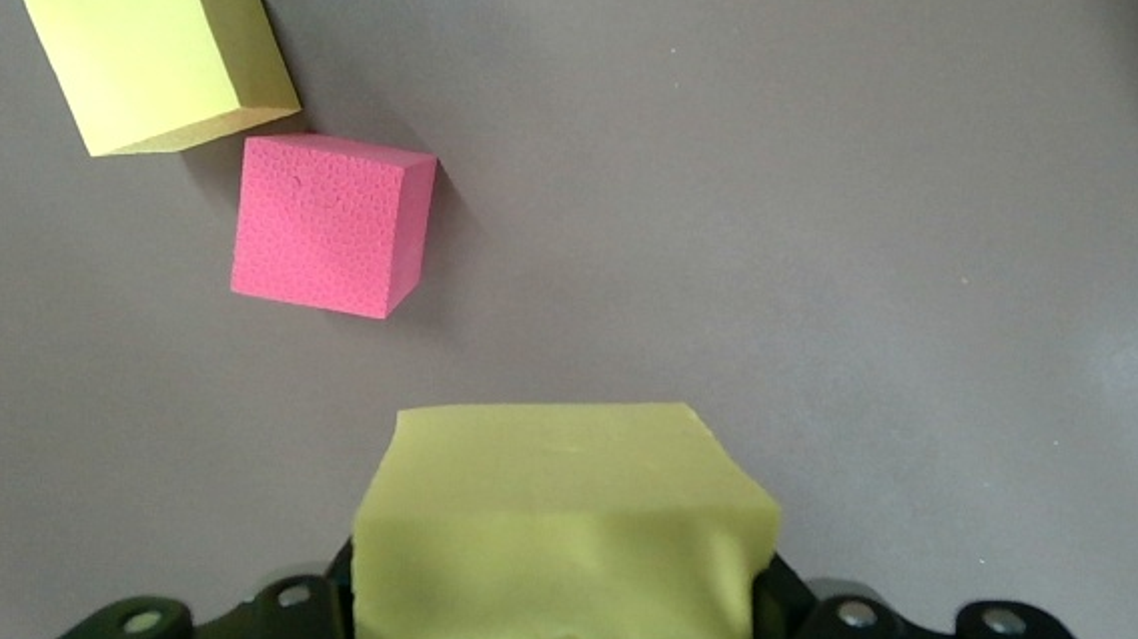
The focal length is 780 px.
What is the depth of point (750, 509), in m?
0.118
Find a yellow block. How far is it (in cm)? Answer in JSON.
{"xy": [557, 557], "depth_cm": 11.3}
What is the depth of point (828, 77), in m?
0.347
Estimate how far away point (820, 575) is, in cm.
39.6
